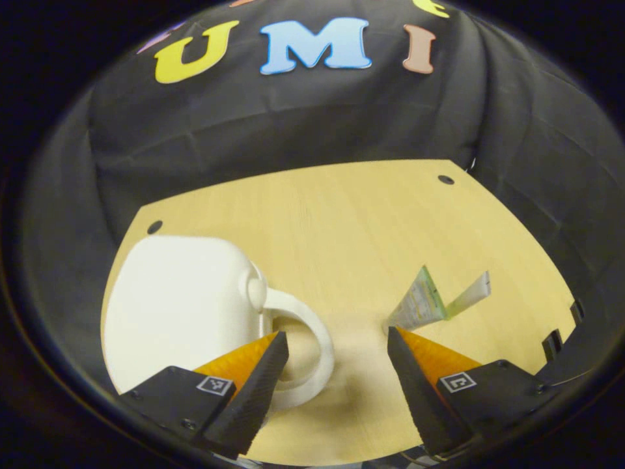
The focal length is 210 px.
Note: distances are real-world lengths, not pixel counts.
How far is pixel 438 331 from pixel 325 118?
0.80 metres

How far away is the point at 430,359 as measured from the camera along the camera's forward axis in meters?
0.08

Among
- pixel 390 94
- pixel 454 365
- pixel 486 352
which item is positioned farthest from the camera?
pixel 390 94

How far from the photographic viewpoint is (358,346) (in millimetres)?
256

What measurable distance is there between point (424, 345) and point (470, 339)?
0.857 feet

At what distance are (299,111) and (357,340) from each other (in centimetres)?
79.9

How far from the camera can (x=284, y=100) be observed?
1.998 feet

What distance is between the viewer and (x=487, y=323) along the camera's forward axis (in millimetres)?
236

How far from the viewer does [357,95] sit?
58.2 cm

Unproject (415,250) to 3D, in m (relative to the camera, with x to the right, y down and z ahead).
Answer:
(0.196, 0.035, 0.365)

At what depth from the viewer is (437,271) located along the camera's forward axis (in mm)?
326

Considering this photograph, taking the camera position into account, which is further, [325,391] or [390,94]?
[390,94]

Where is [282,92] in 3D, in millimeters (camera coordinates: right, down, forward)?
(-129, -581, 582)

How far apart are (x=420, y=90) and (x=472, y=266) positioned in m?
0.76

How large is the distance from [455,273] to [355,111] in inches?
27.46

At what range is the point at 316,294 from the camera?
32.3 cm

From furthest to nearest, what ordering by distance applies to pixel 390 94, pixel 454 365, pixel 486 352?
pixel 390 94, pixel 486 352, pixel 454 365

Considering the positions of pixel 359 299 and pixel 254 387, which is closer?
pixel 254 387

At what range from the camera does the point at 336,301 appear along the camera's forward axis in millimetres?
311

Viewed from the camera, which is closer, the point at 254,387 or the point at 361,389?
the point at 254,387

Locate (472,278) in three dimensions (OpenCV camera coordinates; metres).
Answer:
(0.303, 0.096, 0.304)

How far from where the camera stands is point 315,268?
0.36 metres

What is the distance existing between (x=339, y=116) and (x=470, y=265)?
2.293 ft
